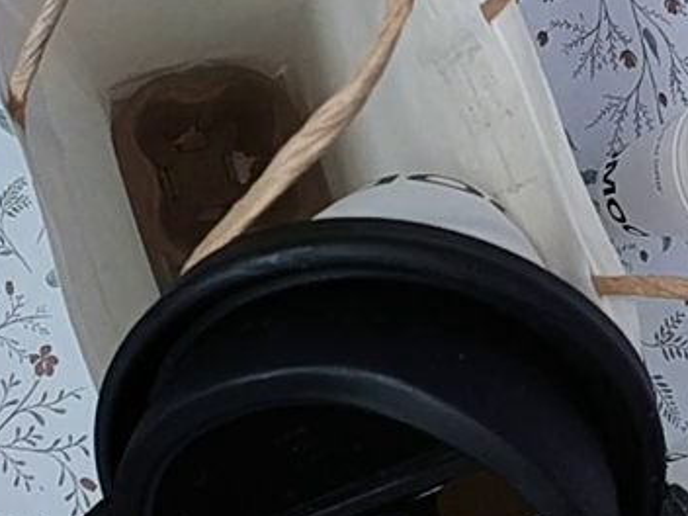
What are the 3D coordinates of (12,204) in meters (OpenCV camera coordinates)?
(-0.204, -0.029, 0.376)

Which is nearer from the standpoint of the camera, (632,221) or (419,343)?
(419,343)

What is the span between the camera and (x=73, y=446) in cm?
37.7

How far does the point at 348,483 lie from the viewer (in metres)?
0.083

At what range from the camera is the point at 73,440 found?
377mm

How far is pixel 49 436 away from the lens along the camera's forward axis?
14.74 inches

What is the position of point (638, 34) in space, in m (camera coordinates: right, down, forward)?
(0.226, -0.170, 0.458)

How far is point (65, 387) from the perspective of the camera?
14.87 inches

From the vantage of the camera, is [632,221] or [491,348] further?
[632,221]

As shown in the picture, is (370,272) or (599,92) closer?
(370,272)

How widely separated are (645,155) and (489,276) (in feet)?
1.121

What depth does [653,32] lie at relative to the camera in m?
0.460

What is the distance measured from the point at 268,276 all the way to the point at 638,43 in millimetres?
470

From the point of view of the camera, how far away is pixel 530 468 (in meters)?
0.068

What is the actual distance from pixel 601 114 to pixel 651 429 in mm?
415

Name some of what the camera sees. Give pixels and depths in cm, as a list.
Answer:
- brown cardboard carrier [198, 167]: 36.5 cm

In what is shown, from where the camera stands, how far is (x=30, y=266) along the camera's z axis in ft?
1.237

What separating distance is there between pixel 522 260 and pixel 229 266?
3.6 centimetres
